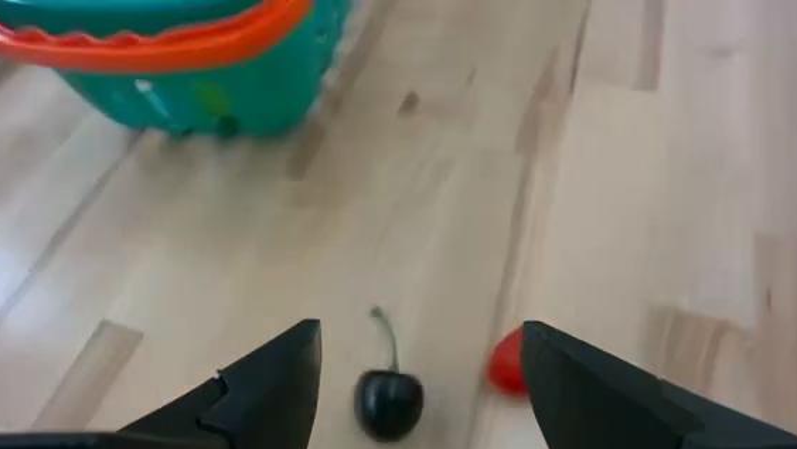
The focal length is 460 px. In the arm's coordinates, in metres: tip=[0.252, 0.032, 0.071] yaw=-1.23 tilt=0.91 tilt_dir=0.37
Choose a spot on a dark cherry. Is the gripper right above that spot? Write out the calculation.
Dark cherry: pixel (388, 401)
Going straight down, the gripper lands at: (416, 407)
Gap right in the image ~ -0.010 m
Gap up in the image ~ 0.001 m
Image right, in the arm's axes = (cos(yaw), sin(yaw)) = (cos(-1.23), sin(-1.23)) = (0.334, -0.942)
Image up, in the arm's axes = (-sin(yaw), cos(yaw)) = (0.942, 0.334)
Move = gap right * image right + gap up * image up = -0.010 * (0.334, -0.942) + 0.001 * (0.942, 0.334) = (-0.002, 0.010) m
New position = tip + move = (0.252, 0.032) + (-0.002, 0.010) = (0.250, 0.042) m
Distance to move = sqrt((-0.002)**2 + 0.010**2) = 0.010 m
Lined up (within 0.02 m)? 0.010 < 0.02, so yes
